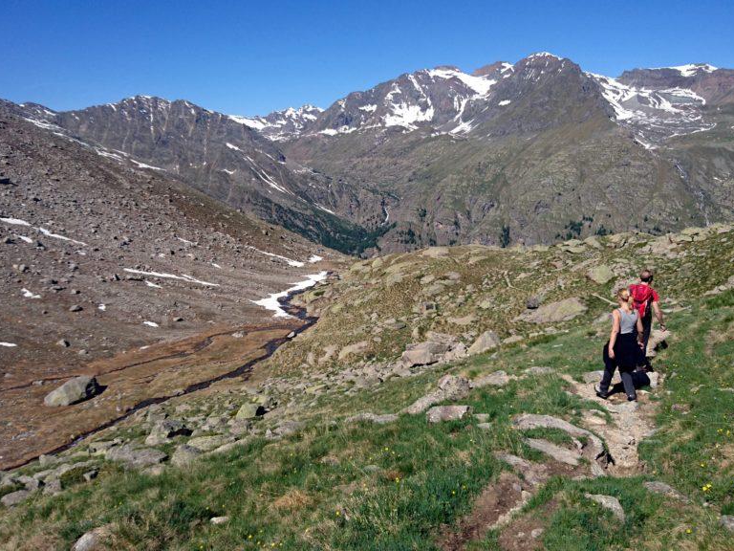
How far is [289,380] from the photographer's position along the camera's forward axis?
43.0 metres

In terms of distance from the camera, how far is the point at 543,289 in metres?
39.9

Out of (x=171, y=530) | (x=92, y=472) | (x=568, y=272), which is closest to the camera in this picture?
(x=171, y=530)

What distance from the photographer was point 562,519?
851cm

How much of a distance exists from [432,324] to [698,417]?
102 feet

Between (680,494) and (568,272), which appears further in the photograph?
(568,272)

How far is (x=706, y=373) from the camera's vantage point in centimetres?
1545

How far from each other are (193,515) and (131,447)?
16.5 metres

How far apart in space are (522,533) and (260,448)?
39.0 feet

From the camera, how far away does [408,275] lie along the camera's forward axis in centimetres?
6268

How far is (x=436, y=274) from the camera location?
2329 inches

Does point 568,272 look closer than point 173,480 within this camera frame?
No

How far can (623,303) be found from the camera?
1581 centimetres

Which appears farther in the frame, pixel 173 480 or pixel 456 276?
pixel 456 276

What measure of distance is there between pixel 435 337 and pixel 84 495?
28.7 metres

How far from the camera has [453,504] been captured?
9.68 meters

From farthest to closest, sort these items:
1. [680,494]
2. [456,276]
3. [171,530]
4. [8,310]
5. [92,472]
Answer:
1. [8,310]
2. [456,276]
3. [92,472]
4. [171,530]
5. [680,494]

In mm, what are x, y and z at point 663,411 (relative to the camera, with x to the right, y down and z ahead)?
(9667, 4453, 13873)

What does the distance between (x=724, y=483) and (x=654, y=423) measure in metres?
4.96

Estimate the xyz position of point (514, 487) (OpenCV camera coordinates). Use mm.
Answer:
(3570, 5131, 10262)

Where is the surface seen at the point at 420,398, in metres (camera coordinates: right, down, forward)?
(2.44, 5.69, 19.53)

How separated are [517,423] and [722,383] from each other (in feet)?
23.1

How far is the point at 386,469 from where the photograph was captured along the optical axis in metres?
12.2
